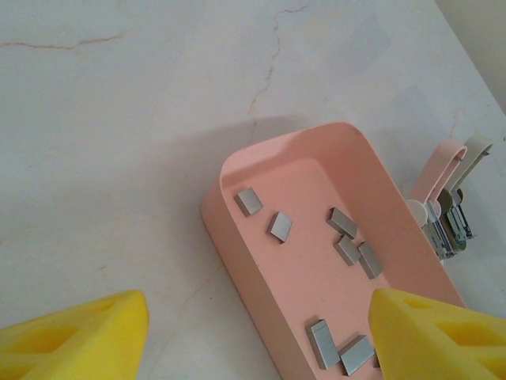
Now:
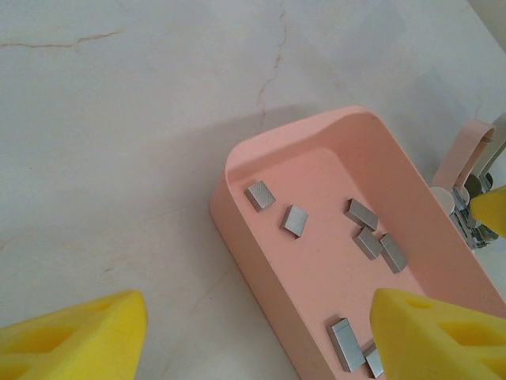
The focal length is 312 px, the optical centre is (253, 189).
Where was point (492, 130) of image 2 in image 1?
[463, 150]
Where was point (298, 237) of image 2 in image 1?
[283, 242]
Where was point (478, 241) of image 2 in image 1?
[447, 252]
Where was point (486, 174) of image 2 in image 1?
[457, 189]
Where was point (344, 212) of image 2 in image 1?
[326, 220]
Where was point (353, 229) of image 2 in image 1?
[333, 236]
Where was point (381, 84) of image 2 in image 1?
[366, 99]
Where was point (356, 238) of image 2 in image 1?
[336, 245]
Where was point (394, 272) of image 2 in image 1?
[369, 278]
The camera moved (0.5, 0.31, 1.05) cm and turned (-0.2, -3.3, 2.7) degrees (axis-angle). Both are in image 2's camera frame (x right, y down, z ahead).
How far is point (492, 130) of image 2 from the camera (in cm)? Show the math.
Match in image 1: (463, 150)
Lens distortion: small
Without the rotation = (463, 150) rotated by (0.2, 3.3, -2.7) degrees = (488, 137)
Parallax in y = 137 - 130 = 7 px, too small to triangulate
Depth by eye ≈ 22.1 cm
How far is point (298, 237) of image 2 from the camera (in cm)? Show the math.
Match in image 1: (283, 242)
Lens distortion: small
Without the rotation = (283, 242) rotated by (0.2, 3.3, -2.7) degrees = (304, 239)
Parallax in x = 304 - 298 = 6 px, too small to triangulate
Depth by eye ≈ 19.1 cm
